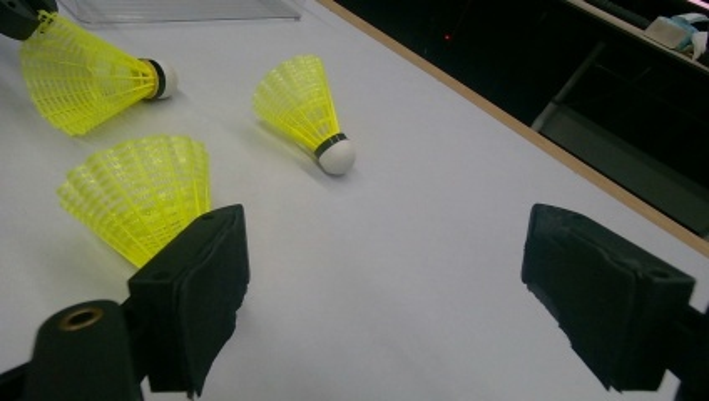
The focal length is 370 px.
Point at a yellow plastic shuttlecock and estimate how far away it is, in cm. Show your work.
Position in the image: (134, 192)
Opposite edges: (92, 229), (198, 142)
Size in the image = √((198 - 92)² + (229 - 142)²) = 137 px
True size ≈ 5.6 cm
Depth = focal length × true size / size in the image = 370 × 5.6 / 137 = 15.1 cm
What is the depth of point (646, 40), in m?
0.927
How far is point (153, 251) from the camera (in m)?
0.148
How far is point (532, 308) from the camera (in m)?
0.240
